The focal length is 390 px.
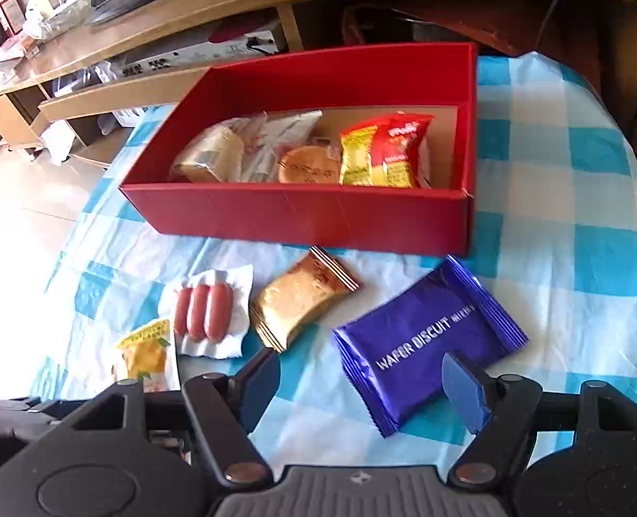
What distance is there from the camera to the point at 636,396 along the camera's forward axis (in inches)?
6.53

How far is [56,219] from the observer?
99.4cm

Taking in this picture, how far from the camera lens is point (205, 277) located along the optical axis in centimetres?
30.6

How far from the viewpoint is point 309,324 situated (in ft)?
0.874

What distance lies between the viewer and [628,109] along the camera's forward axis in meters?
0.354

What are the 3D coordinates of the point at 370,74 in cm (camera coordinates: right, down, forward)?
(4.7, -17.8, 34.6)

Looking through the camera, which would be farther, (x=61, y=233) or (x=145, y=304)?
(x=61, y=233)

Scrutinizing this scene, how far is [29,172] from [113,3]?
103.8 cm

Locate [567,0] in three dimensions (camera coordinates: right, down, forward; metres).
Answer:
(0.339, -0.373, 0.379)

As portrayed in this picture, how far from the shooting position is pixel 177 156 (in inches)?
13.97

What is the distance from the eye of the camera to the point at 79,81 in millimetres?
631

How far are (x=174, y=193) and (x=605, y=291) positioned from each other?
31.9 centimetres

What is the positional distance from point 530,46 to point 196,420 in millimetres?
473

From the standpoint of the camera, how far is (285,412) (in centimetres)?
23.9

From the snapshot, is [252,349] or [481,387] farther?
[252,349]

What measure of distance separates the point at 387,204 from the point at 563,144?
0.615 ft

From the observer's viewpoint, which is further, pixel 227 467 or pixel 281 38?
pixel 281 38

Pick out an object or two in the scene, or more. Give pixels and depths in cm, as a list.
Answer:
- red box (314,215): 26.0 cm
- packet (424,343): 22.3 cm
- checked cloth (556,194): 25.8 cm
